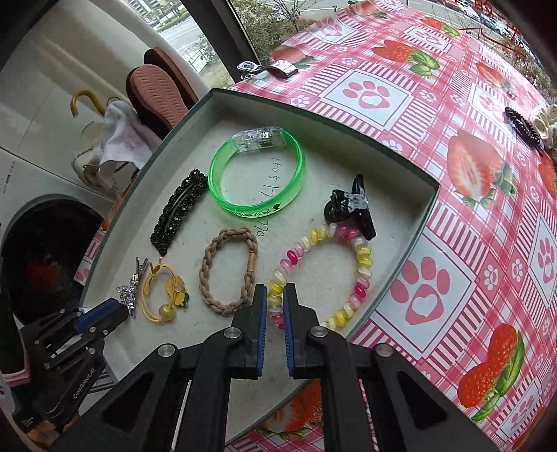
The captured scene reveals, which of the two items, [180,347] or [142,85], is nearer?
[180,347]

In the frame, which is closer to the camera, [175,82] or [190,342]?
[190,342]

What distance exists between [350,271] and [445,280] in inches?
2.90

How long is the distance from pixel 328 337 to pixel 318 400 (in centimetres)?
9.4

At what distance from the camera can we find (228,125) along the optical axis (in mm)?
192

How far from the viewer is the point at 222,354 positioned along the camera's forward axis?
0.206ft

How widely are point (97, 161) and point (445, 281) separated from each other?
652mm

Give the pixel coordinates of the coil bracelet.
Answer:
(322,275)

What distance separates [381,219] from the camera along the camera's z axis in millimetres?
131

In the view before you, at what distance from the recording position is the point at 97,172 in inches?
16.49

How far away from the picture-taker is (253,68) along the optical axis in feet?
0.767

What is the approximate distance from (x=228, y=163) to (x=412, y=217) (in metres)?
0.153

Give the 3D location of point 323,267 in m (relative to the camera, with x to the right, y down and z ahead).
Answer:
(0.033, 0.020, 0.136)

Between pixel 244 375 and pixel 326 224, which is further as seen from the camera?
pixel 326 224

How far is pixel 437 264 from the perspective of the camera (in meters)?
0.115

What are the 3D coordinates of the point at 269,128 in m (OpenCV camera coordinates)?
(-0.002, -0.087, 0.155)

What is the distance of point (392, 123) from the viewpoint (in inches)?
5.73

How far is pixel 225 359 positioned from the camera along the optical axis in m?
0.062
